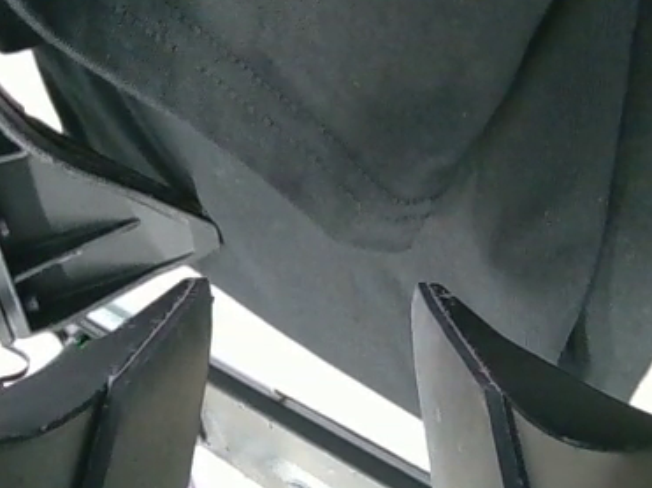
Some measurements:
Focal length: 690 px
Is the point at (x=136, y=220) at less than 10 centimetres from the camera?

No

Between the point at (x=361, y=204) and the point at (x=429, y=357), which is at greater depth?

point at (x=361, y=204)

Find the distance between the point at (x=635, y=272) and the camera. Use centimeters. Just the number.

15.0

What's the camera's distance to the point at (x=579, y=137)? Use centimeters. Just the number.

13.2

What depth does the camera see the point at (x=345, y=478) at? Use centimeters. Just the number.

35.8

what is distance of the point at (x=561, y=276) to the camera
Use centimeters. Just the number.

15.6

